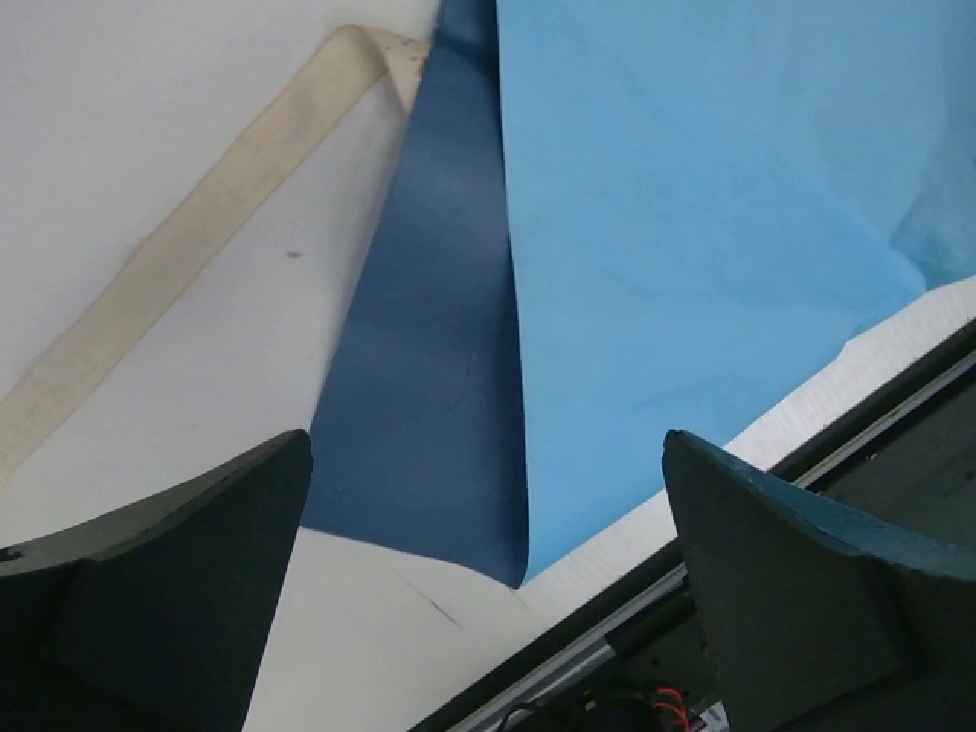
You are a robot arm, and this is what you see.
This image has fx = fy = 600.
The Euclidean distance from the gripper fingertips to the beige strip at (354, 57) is 8 inches.
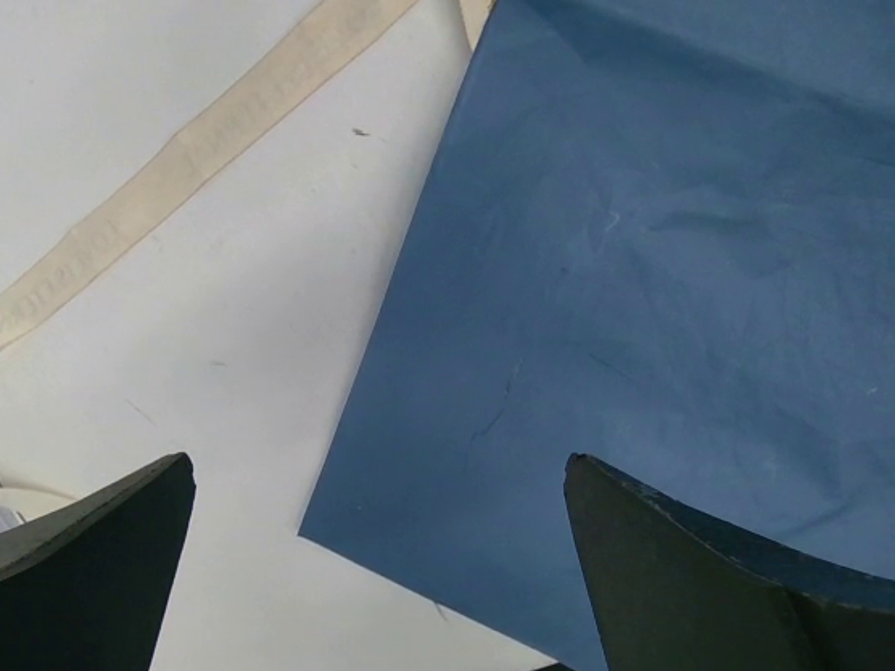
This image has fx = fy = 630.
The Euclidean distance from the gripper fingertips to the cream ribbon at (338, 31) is 8 inches.
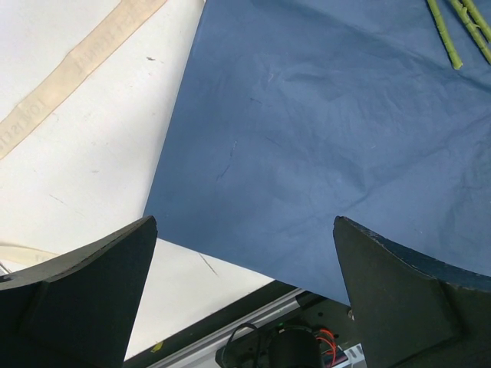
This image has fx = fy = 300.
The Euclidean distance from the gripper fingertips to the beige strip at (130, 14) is 9 inches.
